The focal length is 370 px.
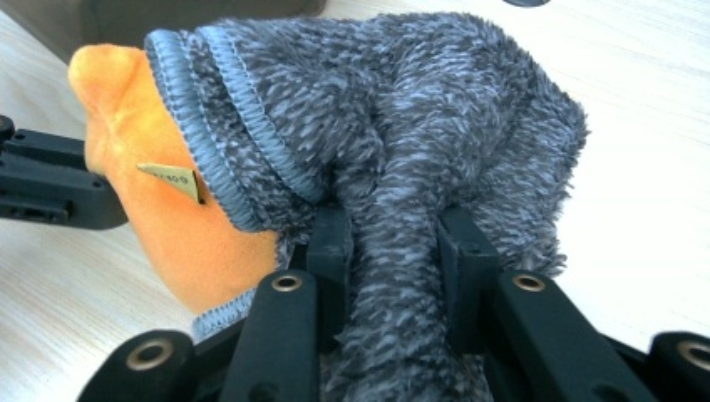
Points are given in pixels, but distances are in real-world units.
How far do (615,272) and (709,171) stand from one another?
9.3cm

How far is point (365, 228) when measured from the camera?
8.6 cm

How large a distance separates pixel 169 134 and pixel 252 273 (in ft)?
0.171

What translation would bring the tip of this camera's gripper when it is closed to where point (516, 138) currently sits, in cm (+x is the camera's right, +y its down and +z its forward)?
(4.3, -2.6, 0.3)

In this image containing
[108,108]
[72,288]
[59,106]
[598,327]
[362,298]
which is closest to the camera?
[362,298]

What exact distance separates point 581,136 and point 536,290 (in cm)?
7.8

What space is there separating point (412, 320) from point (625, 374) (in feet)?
0.120

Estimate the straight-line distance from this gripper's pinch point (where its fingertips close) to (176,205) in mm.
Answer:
68

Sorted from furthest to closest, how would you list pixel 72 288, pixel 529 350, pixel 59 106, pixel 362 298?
1. pixel 59 106
2. pixel 72 288
3. pixel 362 298
4. pixel 529 350

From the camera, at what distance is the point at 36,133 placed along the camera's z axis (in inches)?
5.31

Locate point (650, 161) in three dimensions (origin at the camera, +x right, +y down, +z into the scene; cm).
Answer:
(18.1, -2.4, 22.0)

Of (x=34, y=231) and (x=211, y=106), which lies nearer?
(x=211, y=106)

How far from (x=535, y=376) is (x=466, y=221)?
0.039m

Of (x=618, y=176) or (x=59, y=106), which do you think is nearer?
(x=618, y=176)

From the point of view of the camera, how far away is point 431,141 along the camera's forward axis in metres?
0.089

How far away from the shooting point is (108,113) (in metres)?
0.112

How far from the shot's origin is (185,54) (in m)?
0.080

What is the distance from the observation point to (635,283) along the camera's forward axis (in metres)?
0.190

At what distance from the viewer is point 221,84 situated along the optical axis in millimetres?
81

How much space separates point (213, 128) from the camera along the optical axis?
0.081 m

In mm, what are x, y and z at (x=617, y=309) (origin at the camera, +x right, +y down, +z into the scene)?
(135, 56, 185)

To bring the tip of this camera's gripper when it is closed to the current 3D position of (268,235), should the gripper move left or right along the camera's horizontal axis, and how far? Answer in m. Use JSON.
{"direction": "left", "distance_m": 0.032}

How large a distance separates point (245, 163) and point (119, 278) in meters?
0.171

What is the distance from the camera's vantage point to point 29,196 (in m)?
0.123

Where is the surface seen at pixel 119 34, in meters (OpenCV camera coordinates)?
(-0.155, -0.110, 0.238)

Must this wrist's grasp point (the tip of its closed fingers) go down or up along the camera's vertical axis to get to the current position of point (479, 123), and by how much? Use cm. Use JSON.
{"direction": "up", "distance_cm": 2.7}
